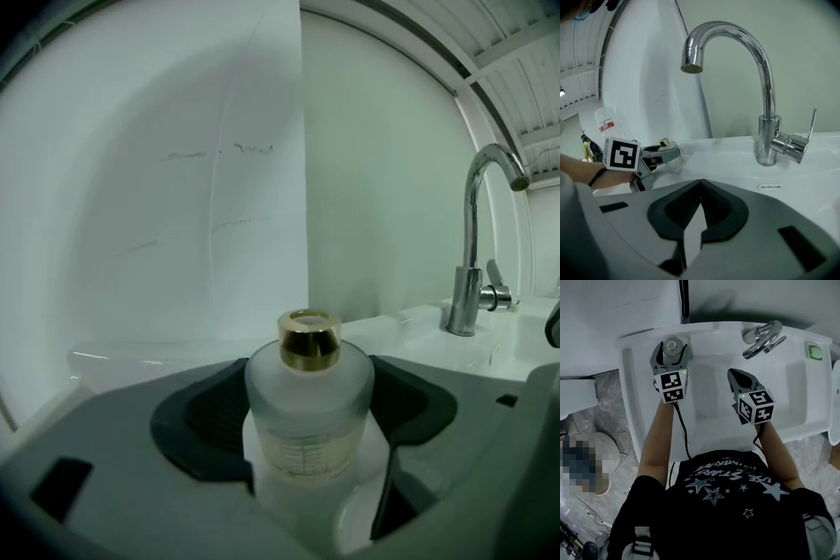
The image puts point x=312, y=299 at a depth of 31.4 cm.
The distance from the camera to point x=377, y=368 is 8.1 cm.
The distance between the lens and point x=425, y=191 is 37.6 cm.
